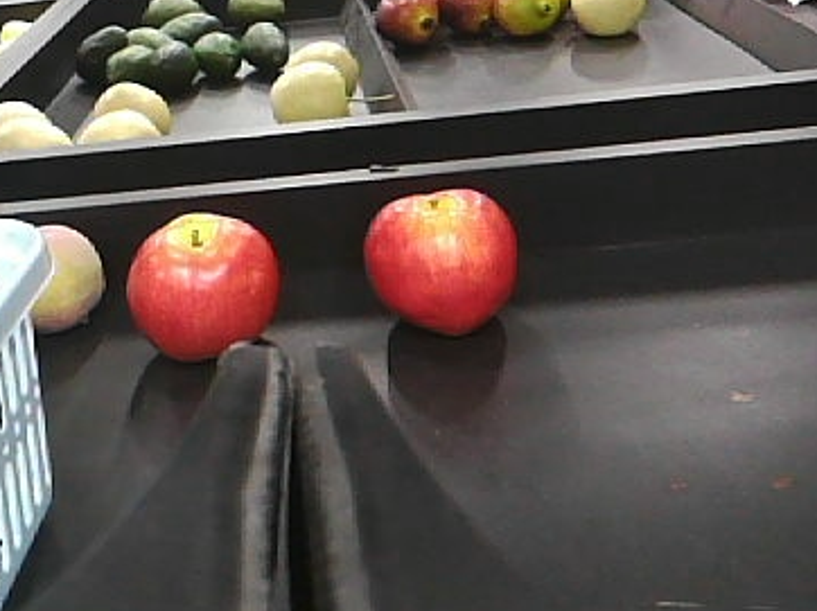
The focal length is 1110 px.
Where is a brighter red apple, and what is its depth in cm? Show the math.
Pixel: (438, 251)
Opposite edges: (366, 262), (515, 262)
Size in the image = 515 - 366 = 149 px
True size: about 9.3 cm
Distance = focal length * true size / size in the image = 1110 * 9.3 / 149 = 69.3 cm
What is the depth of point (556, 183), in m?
0.80
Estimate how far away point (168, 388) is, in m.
0.70
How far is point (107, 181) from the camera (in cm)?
92.9
